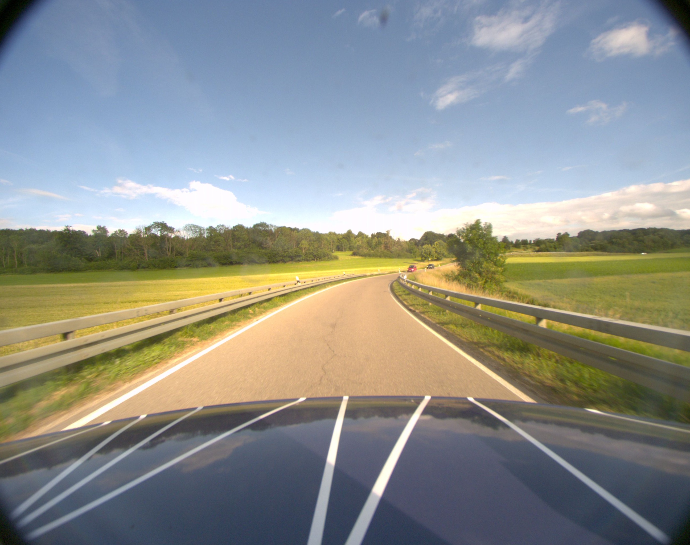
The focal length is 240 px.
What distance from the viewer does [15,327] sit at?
89.0ft

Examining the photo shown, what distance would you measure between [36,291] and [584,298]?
11426 cm

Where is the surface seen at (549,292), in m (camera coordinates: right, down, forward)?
(31.64, 2.62, 37.75)

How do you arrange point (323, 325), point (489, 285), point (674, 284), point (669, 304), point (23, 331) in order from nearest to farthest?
point (323, 325) < point (489, 285) < point (23, 331) < point (669, 304) < point (674, 284)

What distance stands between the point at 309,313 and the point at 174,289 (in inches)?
2472

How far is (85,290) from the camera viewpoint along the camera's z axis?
61499 mm

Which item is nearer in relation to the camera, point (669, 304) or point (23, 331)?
point (23, 331)

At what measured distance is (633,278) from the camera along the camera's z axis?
47595mm

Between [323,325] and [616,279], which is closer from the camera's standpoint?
[323,325]

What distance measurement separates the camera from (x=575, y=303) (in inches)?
1172

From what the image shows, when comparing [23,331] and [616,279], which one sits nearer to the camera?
[23,331]

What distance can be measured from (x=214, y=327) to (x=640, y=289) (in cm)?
5685

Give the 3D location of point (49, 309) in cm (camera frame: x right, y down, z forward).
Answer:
(-4527, 520, 3689)

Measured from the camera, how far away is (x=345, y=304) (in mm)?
11454

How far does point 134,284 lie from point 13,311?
1383 inches

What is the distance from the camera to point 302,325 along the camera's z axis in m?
7.40

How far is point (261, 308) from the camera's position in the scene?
9.90 metres

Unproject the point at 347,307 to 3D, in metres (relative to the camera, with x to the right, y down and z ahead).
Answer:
(0.05, 1.40, 10.64)

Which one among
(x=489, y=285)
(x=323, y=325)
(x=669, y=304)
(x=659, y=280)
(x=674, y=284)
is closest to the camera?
(x=323, y=325)

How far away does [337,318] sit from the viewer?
8.70 m

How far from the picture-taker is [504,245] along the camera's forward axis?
73.8ft

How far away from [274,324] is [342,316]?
2.41 meters

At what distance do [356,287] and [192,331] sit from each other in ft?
54.6
